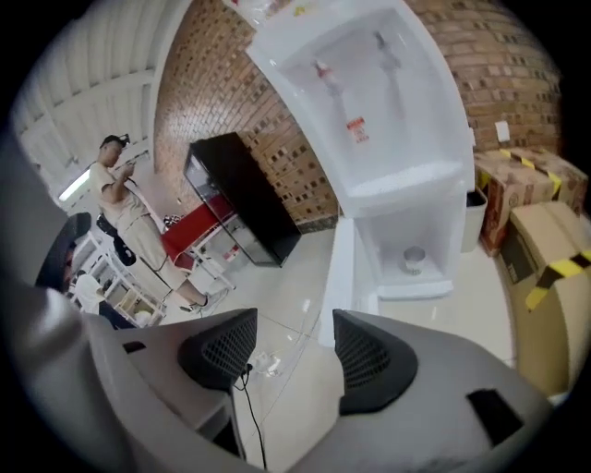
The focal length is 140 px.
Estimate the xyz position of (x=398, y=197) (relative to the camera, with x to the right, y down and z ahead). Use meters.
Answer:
(0.185, -0.075, 0.215)

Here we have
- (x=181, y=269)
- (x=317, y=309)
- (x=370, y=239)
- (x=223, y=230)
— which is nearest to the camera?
(x=370, y=239)

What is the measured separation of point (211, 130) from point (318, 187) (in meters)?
1.102

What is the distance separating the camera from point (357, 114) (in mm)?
193

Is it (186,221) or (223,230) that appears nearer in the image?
(186,221)

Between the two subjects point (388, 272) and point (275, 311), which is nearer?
point (388, 272)

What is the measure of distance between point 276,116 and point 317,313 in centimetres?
116.0

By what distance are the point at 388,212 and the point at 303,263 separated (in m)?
0.766

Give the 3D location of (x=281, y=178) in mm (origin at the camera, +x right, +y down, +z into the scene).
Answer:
(-122, -470, 1037)

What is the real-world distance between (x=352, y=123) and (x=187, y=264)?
4.024ft

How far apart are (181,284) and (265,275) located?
0.717m

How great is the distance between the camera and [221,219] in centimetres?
104.2

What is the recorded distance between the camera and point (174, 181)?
6.244 ft

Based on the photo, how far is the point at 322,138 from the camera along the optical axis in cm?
23.1

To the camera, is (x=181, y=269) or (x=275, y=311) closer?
(x=275, y=311)

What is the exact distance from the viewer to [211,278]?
5.652 feet

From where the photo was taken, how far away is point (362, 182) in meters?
0.275

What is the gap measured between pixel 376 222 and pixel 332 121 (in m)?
0.229

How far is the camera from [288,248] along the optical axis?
1162mm

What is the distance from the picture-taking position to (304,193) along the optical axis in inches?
40.94

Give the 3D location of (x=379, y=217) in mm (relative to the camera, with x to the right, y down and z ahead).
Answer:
(180, -46, 278)

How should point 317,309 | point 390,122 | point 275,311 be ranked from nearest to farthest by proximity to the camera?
point 390,122, point 317,309, point 275,311

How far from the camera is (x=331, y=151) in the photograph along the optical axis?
0.244 m
